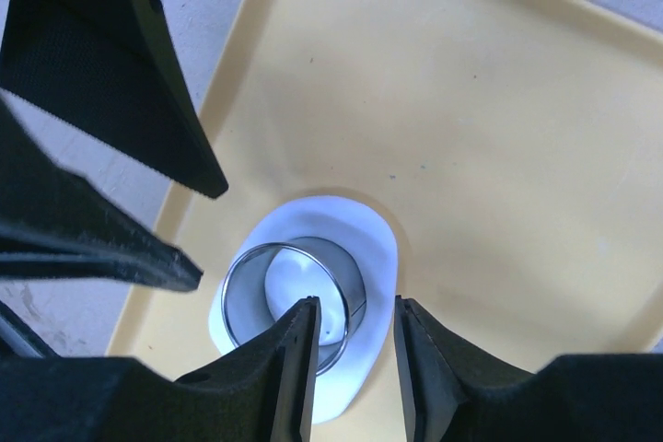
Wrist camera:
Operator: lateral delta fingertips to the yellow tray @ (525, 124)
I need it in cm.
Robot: 6.9 centimetres right
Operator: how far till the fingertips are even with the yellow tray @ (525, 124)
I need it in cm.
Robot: about 5.9 centimetres
